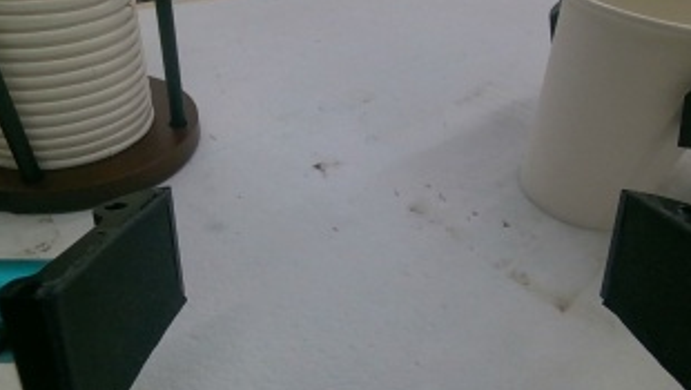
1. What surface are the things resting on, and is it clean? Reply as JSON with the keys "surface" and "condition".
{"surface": "flat white surface", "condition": "marked with small brown smudges and specks"}
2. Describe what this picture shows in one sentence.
Two black gripper fingers reach over a smudged white surface, with a ridged white stack or coil on a dark brown round base at the left and a plain off-white container at the right.
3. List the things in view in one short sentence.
There is a ridged white object in a dark holder with a brown base, an off-white container, a bit of something teal, and two black gripper fingers.
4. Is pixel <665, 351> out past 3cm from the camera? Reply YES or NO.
YES
